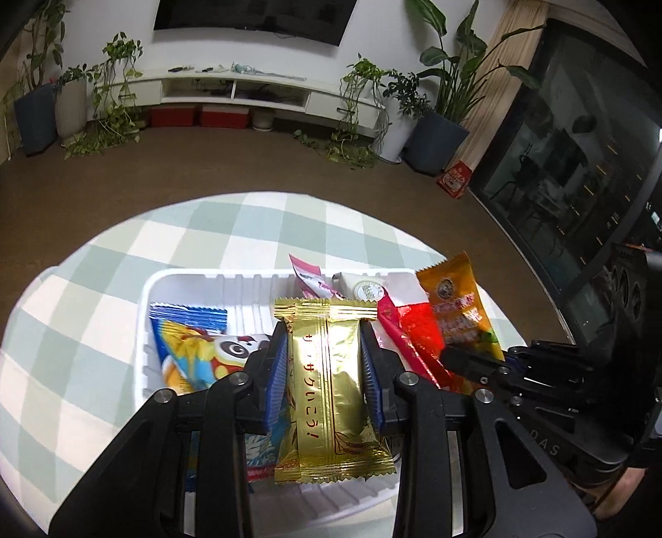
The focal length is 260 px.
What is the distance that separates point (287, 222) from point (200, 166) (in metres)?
1.13

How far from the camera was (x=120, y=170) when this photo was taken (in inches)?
37.74

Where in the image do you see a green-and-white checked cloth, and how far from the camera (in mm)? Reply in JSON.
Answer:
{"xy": [232, 232], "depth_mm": 267}

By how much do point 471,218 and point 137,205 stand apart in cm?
216.6

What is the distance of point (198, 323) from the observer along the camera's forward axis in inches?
6.40

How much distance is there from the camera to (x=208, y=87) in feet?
4.39

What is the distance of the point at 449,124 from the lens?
61.74 inches

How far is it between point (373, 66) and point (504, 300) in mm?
1749

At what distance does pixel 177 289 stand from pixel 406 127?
1.99 meters

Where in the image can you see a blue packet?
[190, 344]

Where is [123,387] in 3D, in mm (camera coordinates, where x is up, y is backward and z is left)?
(-91, -131, 149)

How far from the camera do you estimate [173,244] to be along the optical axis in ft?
0.77

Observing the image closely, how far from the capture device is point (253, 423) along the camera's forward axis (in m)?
0.06

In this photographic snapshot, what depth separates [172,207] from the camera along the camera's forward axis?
266mm

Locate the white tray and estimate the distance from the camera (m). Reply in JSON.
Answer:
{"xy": [182, 282], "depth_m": 0.181}

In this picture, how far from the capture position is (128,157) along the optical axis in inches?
40.84

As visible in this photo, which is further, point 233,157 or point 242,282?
point 233,157

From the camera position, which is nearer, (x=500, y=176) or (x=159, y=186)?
(x=159, y=186)

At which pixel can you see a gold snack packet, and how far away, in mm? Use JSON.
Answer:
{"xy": [329, 393], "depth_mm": 96}

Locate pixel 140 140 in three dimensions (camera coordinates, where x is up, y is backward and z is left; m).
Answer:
(0.799, -1.171, 1.164)

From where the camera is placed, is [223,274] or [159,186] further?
[159,186]
